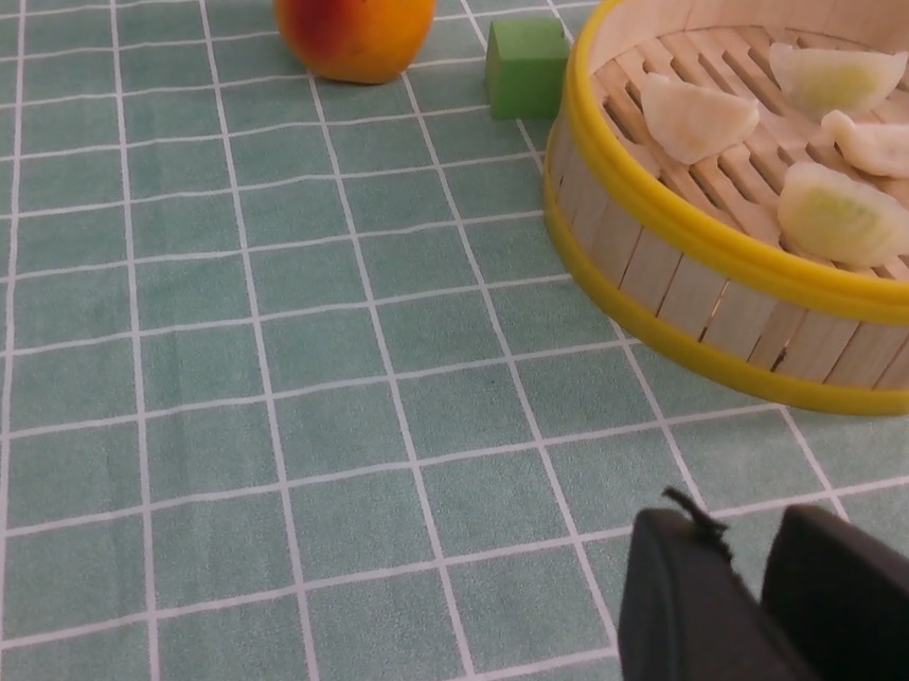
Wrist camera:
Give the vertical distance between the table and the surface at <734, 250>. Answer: About 6.1 cm.
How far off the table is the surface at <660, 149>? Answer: About 2.7 cm.
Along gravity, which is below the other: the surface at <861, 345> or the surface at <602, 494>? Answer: The surface at <602, 494>.
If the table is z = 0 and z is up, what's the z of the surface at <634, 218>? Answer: About 5.0 cm.
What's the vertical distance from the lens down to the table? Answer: About 29.7 cm.
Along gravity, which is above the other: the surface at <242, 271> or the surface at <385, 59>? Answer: The surface at <385, 59>.
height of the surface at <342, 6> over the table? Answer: About 4.9 cm.
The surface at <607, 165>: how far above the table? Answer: About 6.0 cm.
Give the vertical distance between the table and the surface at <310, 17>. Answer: About 4.1 cm.
